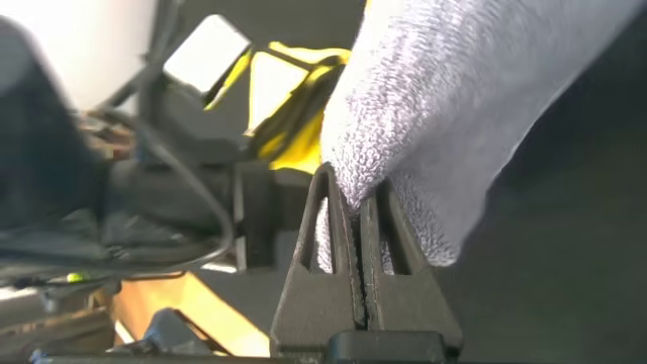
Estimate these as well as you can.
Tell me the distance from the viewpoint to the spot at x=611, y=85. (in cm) 24.0 centimeters.
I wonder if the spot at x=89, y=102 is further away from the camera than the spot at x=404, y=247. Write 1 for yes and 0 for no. 1
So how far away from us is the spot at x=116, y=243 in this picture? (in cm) 16.9 centimeters.
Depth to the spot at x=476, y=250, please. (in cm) 29.4 centimeters.
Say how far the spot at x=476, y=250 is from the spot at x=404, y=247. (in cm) 24.0 centimeters.
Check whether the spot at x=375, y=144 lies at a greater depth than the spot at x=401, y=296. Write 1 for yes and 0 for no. 1
